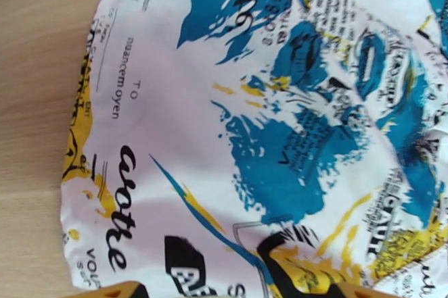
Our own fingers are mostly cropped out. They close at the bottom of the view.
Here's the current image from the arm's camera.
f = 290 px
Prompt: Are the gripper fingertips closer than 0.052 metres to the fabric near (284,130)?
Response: No

